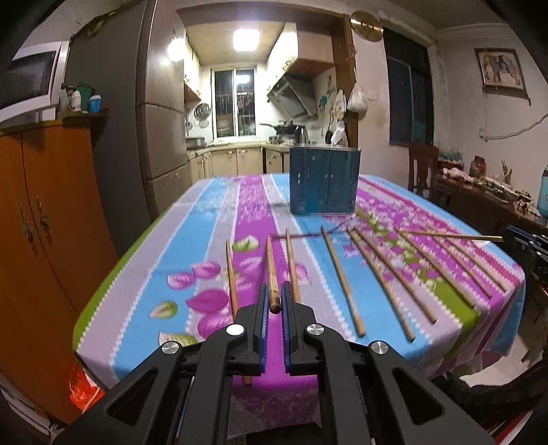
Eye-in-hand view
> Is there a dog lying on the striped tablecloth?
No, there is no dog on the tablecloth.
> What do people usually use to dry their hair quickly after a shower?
A hair dryer
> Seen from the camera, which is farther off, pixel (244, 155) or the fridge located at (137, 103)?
pixel (244, 155)
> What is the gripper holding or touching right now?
The gripper does not appear to be holding anything.
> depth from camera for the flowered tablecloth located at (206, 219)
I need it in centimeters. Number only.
43
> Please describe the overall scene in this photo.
This is a home interior with a long table covered in a colourful striped cloth with a floral pattern, and several thin wooden sticks lie on it. Tall cabinets stand on the left, and a kitchen with a window is at the back. On the right, a dark side table holds assorted items, with a framed picture on the wall above.
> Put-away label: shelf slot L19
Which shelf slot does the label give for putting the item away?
Slot L19
